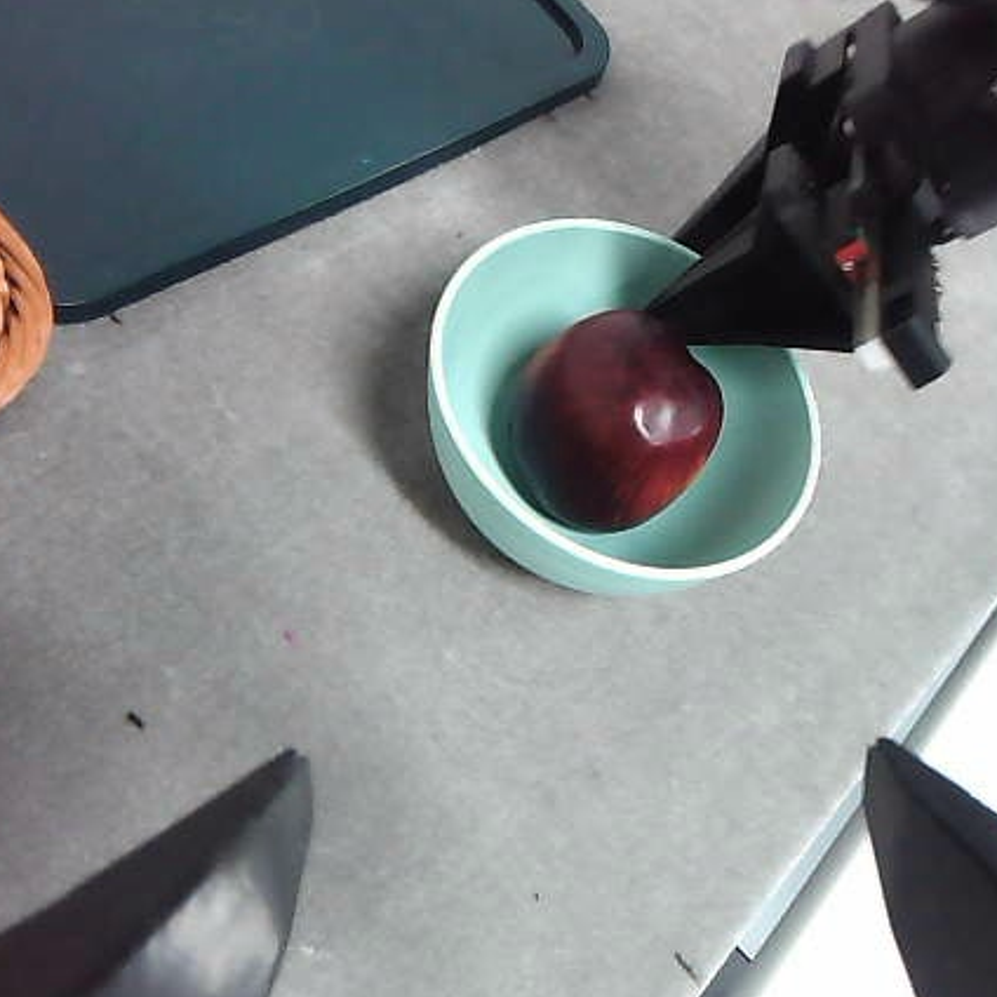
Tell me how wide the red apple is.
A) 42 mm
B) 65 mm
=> B
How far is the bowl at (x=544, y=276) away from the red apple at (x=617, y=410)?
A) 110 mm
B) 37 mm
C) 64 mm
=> C
